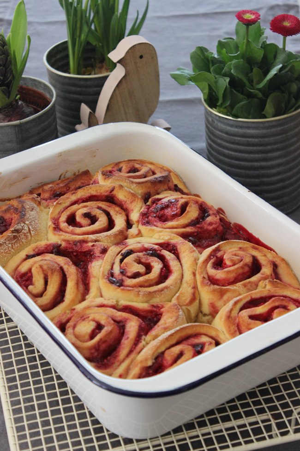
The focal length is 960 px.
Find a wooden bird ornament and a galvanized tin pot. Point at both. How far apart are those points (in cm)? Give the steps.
Wooden bird ornament: pixel (128, 87), depth ≈ 98.7 cm
Galvanized tin pot: pixel (71, 86), depth ≈ 102.4 cm
Gap across the image ≈ 6.2 cm
Depth gap = 102.4 − 98.7 = 3.7 cm
Distance = √(gap across the image² + depth gap²) = √(6.2² + 3.7²) = 7.2 cm
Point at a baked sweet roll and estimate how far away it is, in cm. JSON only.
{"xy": [116, 330], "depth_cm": 74.4}
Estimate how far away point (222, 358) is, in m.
0.700
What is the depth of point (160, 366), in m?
0.726
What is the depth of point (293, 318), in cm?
72.2
